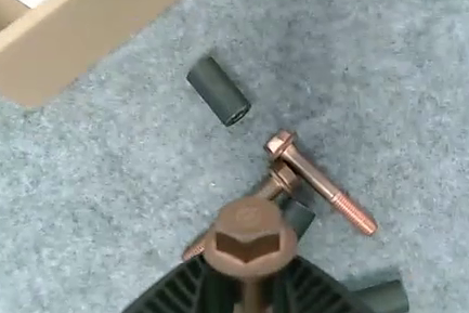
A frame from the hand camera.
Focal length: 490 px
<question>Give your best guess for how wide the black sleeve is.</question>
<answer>1.8 centimeters</answer>
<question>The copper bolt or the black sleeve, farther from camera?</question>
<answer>the black sleeve</answer>
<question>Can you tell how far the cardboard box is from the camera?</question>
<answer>21.8 centimeters</answer>
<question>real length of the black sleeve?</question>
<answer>3.7 centimeters</answer>
